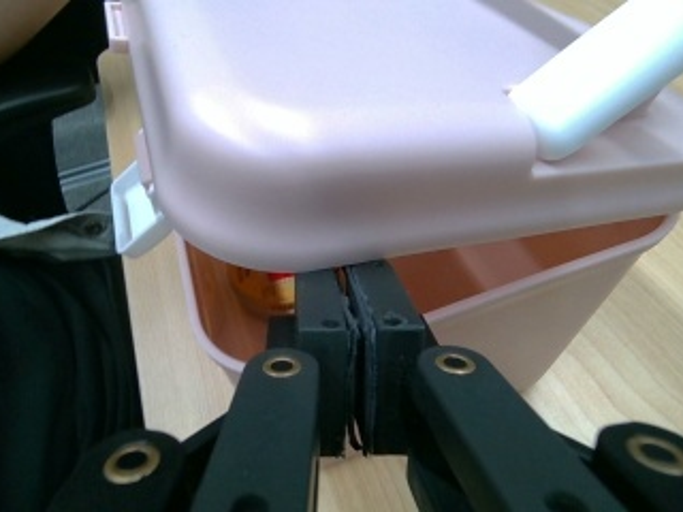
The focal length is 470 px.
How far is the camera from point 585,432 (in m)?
0.234

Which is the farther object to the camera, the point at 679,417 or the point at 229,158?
the point at 679,417

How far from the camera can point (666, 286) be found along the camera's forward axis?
0.283 meters

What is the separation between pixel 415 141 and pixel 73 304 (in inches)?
12.16

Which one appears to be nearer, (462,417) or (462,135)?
(462,417)

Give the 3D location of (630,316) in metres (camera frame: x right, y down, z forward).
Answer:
(0.160, 0.034, 0.271)

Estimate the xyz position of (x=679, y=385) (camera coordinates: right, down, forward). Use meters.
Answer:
(0.169, 0.065, 0.247)

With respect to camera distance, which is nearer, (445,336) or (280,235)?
(280,235)

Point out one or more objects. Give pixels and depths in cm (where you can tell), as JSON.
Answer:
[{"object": "lid", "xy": [329, 118], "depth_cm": 8.1}, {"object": "base wall", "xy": [532, 310]}]

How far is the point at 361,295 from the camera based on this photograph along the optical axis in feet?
0.280

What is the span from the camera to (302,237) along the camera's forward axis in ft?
0.285

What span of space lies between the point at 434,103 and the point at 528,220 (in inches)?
1.40

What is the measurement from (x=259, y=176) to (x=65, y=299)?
0.976 feet

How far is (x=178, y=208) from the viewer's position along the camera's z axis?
0.290 ft

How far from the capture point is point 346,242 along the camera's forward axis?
0.298 feet

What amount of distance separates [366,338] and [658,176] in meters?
0.086

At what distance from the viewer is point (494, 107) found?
0.305 ft

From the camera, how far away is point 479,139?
0.289ft
